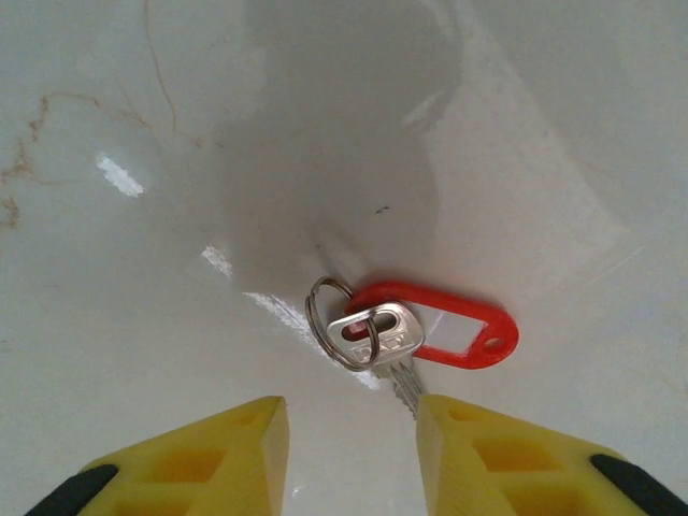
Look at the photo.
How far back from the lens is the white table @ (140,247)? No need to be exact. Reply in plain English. Around 100 millimetres.
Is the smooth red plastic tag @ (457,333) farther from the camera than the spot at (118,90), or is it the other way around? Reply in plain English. The smooth red plastic tag @ (457,333) lies farther out.
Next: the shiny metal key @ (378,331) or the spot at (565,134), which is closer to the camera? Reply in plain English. It's the spot at (565,134).
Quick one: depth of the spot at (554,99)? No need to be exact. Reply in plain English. Depth: 88 millimetres.
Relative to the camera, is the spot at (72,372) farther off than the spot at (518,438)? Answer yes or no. yes
